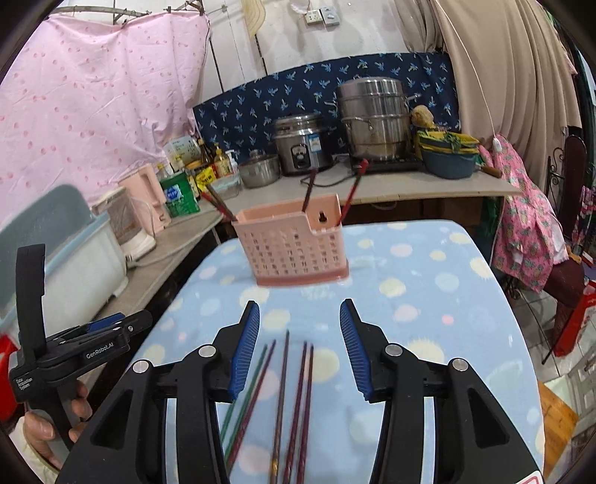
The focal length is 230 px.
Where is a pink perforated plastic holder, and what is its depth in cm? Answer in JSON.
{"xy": [290, 246], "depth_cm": 39.2}
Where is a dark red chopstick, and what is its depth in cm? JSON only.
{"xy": [301, 375], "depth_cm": 27.6}
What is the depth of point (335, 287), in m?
0.408
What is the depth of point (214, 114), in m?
1.092
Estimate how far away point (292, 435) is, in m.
0.204
